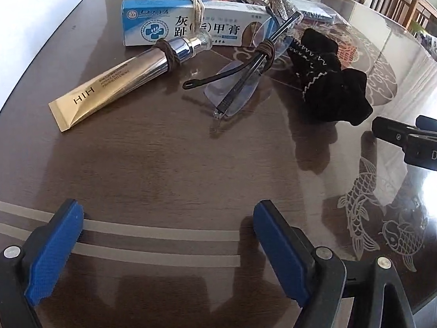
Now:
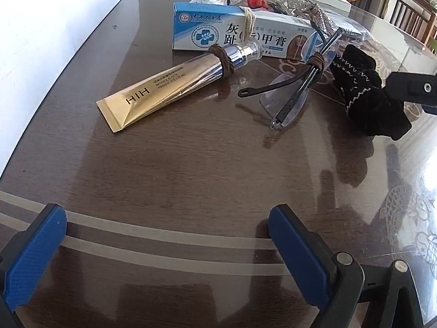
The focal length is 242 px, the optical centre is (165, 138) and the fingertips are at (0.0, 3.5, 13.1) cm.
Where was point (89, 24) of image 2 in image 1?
[49, 27]
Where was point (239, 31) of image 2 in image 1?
[189, 23]
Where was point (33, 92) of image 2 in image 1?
out of view
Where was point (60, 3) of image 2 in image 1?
[17, 10]
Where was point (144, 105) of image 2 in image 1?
[89, 104]
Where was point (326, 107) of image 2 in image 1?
[284, 94]
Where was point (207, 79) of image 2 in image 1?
[152, 74]
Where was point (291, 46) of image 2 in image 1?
[246, 34]
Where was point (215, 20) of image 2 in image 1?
[163, 14]
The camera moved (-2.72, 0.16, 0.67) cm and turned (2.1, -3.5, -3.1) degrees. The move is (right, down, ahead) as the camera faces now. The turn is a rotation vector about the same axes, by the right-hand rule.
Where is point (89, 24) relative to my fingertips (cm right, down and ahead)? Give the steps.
Match in image 1: (49, 27)
Lens distortion: too large to triangulate
Depth ~ 23.6 cm
Right of the camera ~ -8.4 cm
Down from the camera ~ -12.5 cm
From the fingertips = (right, down, depth) - fingertips = (-8.4, -12.5, 23.6) - (0.0, 3.5, 13.1) = (-8.4, -16.0, 10.5) cm
Between the fingers? no
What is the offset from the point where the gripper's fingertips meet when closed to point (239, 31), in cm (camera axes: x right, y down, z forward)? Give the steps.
Match in image 1: (189, 23)
Lens distortion: too large to triangulate
Depth ~ 19.3 cm
Right of the camera ~ 6.6 cm
Down from the camera ~ -9.5 cm
From the fingertips = (right, down, depth) - fingertips = (6.6, -9.5, 19.3) - (0.0, 3.5, 13.1) = (6.6, -13.0, 6.2) cm
Between the fingers? no
